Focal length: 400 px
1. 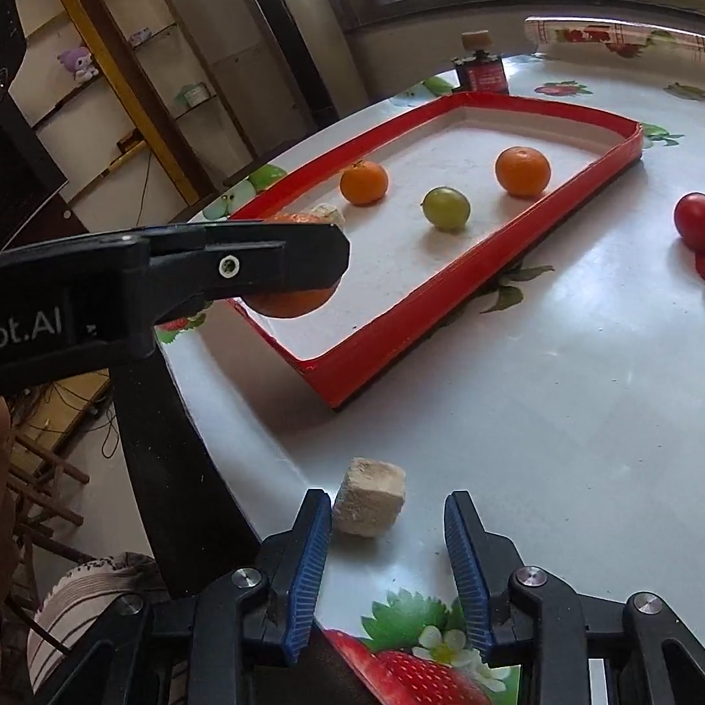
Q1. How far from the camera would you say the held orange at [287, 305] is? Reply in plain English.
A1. Along the camera's viewing axis, the held orange at [287, 305] is 0.113 m out.

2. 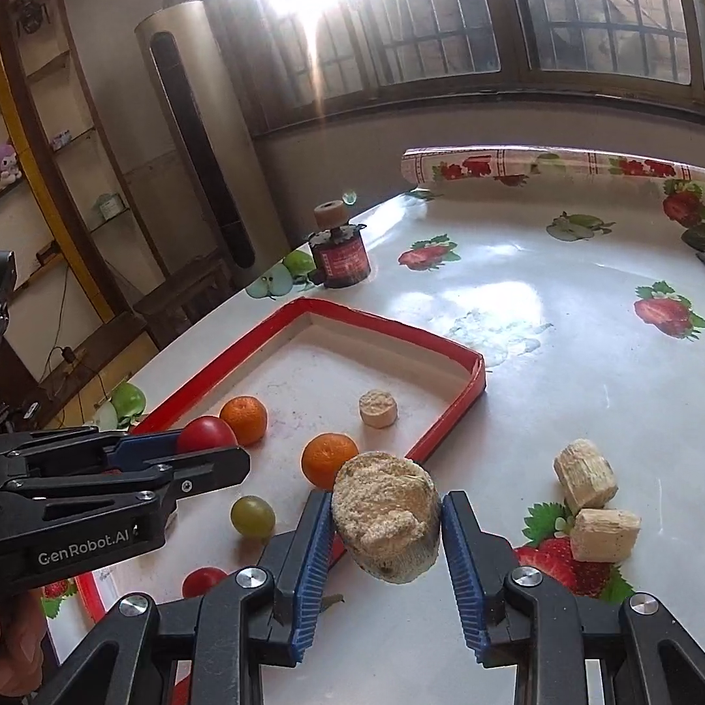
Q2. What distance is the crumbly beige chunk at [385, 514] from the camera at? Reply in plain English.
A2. The camera is separated from the crumbly beige chunk at [385, 514] by 0.109 m.

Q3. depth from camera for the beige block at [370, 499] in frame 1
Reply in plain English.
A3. The picture puts the beige block at [370, 499] in frame 1 at a depth of 0.116 m.

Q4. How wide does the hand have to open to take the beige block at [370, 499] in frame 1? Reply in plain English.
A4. The real width of the beige block at [370, 499] in frame 1 is roughly 0.019 m.

